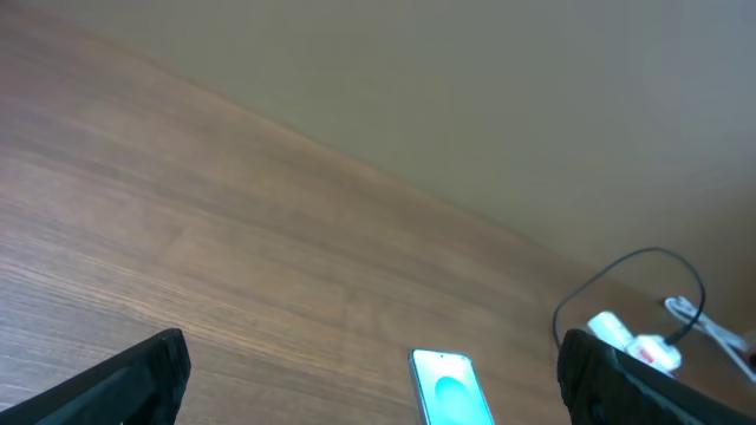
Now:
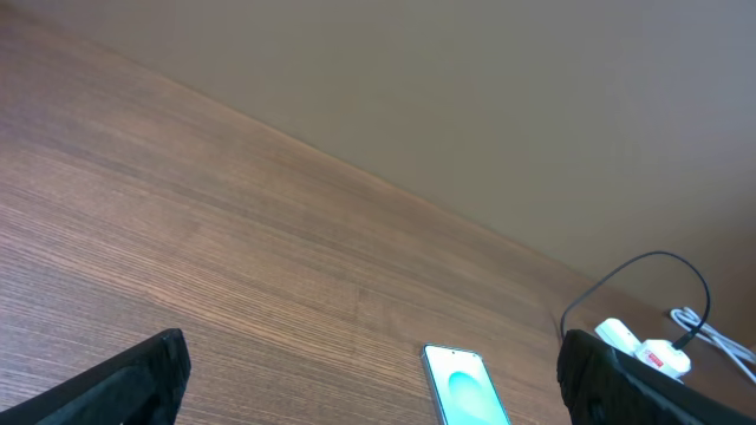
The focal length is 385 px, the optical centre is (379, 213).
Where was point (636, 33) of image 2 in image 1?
[642, 20]
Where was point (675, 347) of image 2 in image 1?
[667, 343]
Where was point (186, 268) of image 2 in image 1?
[167, 278]
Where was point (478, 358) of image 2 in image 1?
[467, 361]
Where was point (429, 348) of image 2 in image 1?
[417, 353]
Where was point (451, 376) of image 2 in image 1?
[439, 381]
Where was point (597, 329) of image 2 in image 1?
[589, 324]
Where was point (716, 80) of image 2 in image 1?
[724, 70]
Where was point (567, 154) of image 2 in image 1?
[566, 145]
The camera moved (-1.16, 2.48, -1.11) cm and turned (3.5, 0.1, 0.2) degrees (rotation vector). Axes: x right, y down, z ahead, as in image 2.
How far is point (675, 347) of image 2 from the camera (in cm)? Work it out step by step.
Match in image 1: (667, 343)
Lens distortion: small
Without the rotation = (667, 343) rotated by (-3.5, -0.1, -0.2) degrees = (673, 369)
Disparity in y = 369 − 347 = 22 px
Pixels from centre = 369 − 213 = 156 px
Depth = (focal length × move down − pixels from centre × move ahead) / disparity = (385 × 2.48 − 156 × (-1.11)) / 22 = (954.8 − (-173.16)) / 22 = 1127.96 / 22 = 51.3 cm
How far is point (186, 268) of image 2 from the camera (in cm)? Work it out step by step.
Match in image 1: (167, 278)
Lens distortion: small
Without the rotation = (167, 278) rotated by (-3.5, -0.1, -0.2) degrees = (164, 303)
Disparity in y = 303 − 268 = 35 px
Pixels from centre = 303 − 213 = 90 px
Depth = (focal length × move down − pixels from centre × move ahead) / disparity = (385 × 2.48 − 90 × (-1.11)) / 35 = (954.8 − (-99.9)) / 35 = 1054.7 / 35 = 30.1 cm
